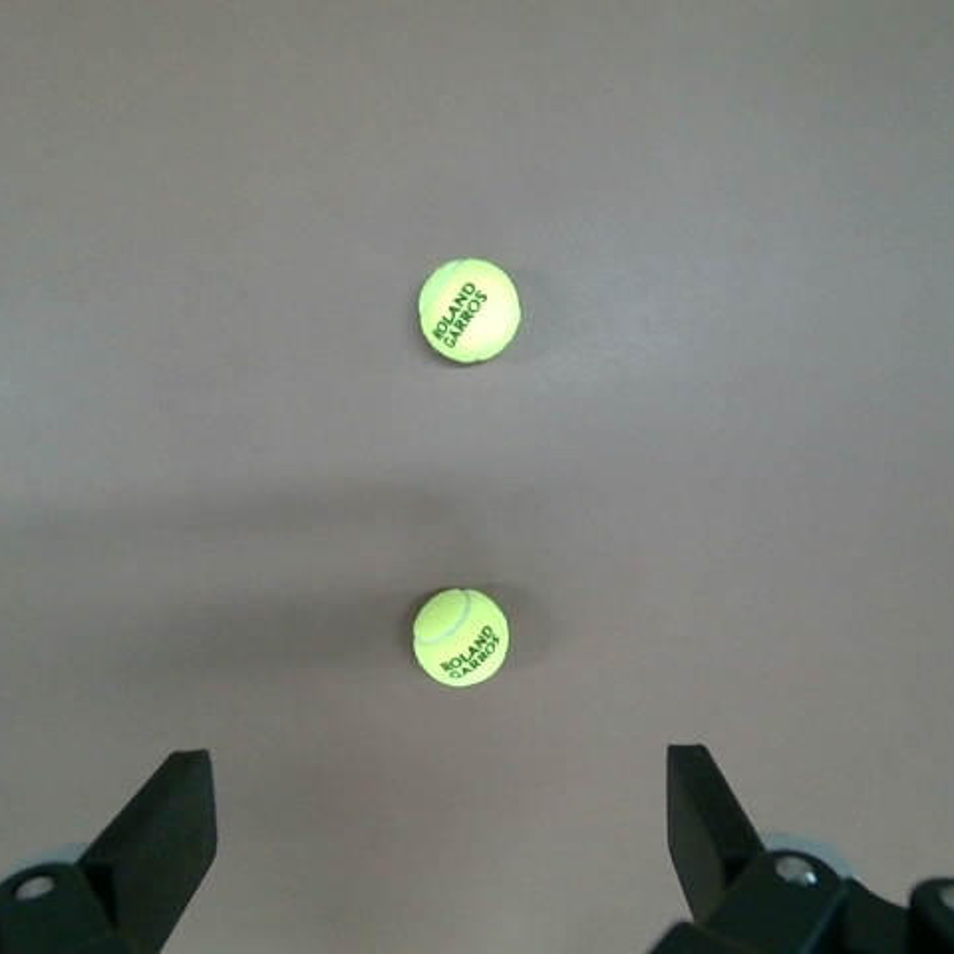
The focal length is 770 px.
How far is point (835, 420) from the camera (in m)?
0.561
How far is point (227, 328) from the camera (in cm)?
55.2
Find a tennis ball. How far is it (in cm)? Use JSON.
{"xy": [458, 631], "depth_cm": 51.6}
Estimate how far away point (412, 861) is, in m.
0.597
